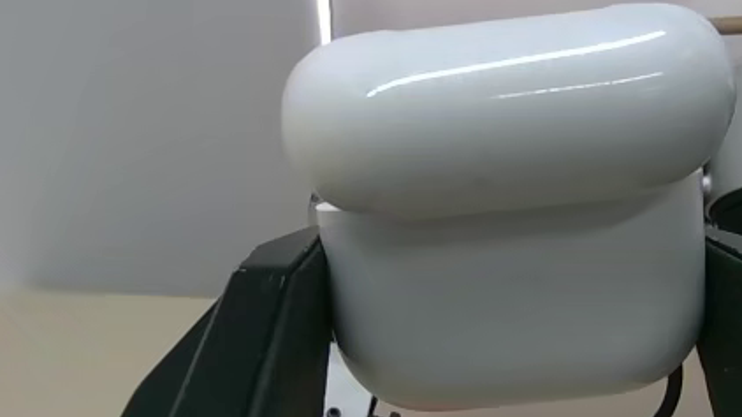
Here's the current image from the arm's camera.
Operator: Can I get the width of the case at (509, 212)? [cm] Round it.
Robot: 5 centimeters
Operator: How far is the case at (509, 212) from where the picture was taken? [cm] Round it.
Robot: 9 centimeters
